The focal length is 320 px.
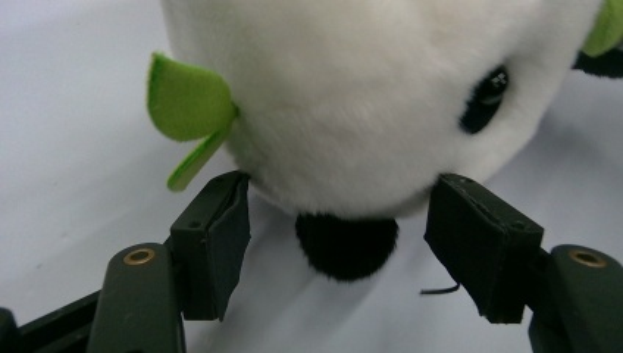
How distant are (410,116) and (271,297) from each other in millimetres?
79

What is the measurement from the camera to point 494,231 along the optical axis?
0.220 feet

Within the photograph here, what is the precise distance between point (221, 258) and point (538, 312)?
6.6cm

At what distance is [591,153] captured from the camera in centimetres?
20.5

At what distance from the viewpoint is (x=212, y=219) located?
69 mm

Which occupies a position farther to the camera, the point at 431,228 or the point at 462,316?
the point at 462,316

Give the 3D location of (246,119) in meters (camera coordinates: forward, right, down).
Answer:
(0.083, -0.017, -0.015)

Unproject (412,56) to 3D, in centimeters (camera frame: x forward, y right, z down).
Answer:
(8.4, 2.7, -3.2)

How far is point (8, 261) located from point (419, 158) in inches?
5.24

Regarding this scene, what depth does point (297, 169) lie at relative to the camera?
86mm

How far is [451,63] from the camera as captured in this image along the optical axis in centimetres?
8.8

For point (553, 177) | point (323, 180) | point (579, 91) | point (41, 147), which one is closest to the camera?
point (323, 180)

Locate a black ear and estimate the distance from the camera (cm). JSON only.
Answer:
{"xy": [346, 244], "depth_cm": 12.4}

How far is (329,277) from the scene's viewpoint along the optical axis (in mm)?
125

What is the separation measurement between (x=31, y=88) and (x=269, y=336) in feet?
0.459

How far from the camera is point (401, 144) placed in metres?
0.095

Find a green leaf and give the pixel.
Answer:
(187, 100)

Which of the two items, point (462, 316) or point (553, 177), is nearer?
point (462, 316)

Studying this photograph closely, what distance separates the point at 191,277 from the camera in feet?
0.218
